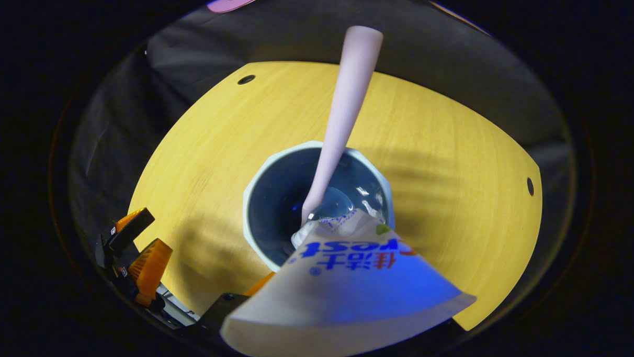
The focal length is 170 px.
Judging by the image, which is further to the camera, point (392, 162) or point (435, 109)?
point (435, 109)

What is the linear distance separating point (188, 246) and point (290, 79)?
1.410ft

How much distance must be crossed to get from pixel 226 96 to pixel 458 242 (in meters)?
0.57

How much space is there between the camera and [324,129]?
25.3 cm

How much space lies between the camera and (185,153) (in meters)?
0.27

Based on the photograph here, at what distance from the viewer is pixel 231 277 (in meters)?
0.18

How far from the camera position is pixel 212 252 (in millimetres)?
199

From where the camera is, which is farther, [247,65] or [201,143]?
[247,65]

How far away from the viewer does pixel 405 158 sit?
224 millimetres

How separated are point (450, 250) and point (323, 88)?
0.39 metres

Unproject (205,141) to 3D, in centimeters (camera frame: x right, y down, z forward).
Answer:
(-22.1, -8.5, 27.3)

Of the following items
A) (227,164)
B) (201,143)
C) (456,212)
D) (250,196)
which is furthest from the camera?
(201,143)

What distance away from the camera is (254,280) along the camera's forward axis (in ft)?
0.59

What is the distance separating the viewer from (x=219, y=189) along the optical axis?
233 mm

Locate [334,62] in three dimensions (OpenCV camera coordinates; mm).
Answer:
(40, -334, 329)

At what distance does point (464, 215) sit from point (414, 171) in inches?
4.68

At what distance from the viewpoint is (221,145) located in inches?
10.39

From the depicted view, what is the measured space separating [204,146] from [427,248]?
42.0cm

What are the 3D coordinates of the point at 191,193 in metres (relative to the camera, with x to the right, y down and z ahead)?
(-0.223, 0.028, 0.235)

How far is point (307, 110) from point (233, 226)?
9.50 inches

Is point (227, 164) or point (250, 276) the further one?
point (227, 164)

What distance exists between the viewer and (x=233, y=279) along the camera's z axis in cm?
18.2

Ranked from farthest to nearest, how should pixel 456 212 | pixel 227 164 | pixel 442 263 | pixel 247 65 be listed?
pixel 247 65
pixel 227 164
pixel 456 212
pixel 442 263
